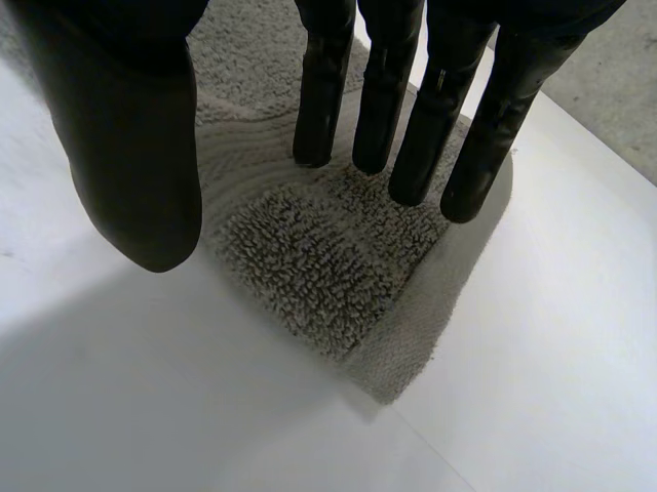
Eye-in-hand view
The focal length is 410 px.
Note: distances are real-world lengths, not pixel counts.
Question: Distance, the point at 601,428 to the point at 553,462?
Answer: 4.4 cm

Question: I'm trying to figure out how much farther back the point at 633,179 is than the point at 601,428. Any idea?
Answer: 29.0 cm

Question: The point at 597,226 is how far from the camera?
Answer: 31.3 cm

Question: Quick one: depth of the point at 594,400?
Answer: 19.3 cm

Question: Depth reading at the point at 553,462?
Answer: 15.9 cm

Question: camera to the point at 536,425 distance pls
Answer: 16.6 cm

